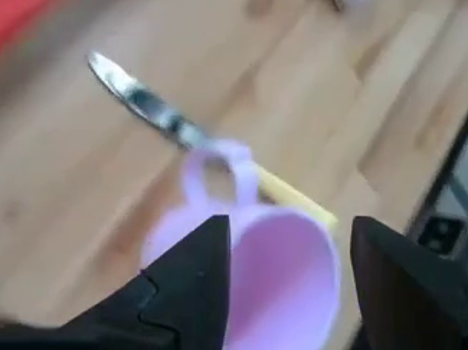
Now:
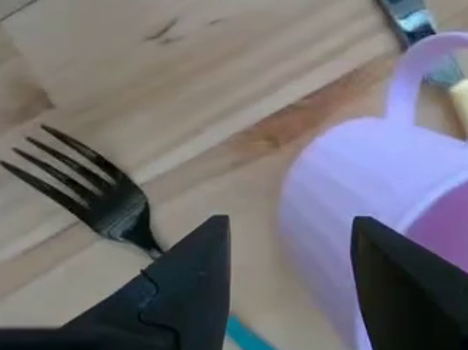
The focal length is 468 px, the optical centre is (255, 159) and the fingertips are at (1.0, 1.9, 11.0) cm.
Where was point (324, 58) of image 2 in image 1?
[134, 178]
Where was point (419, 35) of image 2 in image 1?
[193, 140]
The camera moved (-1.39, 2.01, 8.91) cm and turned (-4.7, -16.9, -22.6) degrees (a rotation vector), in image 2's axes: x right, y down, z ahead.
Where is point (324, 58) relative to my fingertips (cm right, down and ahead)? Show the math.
Same point in image 1: (134, 178)
Lens distortion: small
Corrected for the turn = (134, 178) rotated by (4.7, 16.9, 22.6) degrees = (280, 120)
Parallax in y = 120 - 58 = 62 px
Pixels from centre = 120 - 159 = -39 px
Depth = (focal length · move down - pixels from centre · move ahead) / parallax = (468 · 2.01 - (-39) · 8.91) / 62 = (940.68 - (-347.49)) / 62 = 1288.17 / 62 = 20.8 cm
Right of the camera = (x - centre x) · depth / focal length = (324 - 255) · 20.8 / 468 = 3.1 cm
Down from the camera = (y - centre y) · depth / focal length = (58 - 159) · 20.8 / 468 = -4.5 cm
From the fingertips = (right, down, depth) - fingertips = (3.1, -4.5, 20.8) - (1.0, 1.9, 11.0) = (2.1, -6.4, 9.8) cm
If I closed now, would that point be between the fingertips? no
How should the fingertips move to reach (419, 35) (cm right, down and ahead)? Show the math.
Same point in image 1: (193, 140)
Lens distortion: small
Corrected for the turn = (193, 140) rotated by (4.7, 16.9, 22.6) degrees = (349, 106)
Parallax in y = 106 - 35 = 71 px
Pixels from centre = 106 - 159 = -53 px
Depth = (focal length · move down - pixels from centre · move ahead) / parallax = (468 · 2.01 - (-53) · 8.91) / 71 = (940.68 - (-472.23)) / 71 = 1412.91 / 71 = 19.9 cm
Right of the camera = (x - centre x) · depth / focal length = (419 - 255) · 19.9 / 468 = 7.0 cm
Down from the camera = (y - centre y) · depth / focal length = (35 - 159) · 19.9 / 468 = -5.3 cm
From the fingertips = (right, down, depth) - fingertips = (7.0, -5.3, 19.9) - (1.0, 1.9, 11.0) = (6.0, -7.2, 8.9) cm
If I closed now, would that point be between the fingertips? no
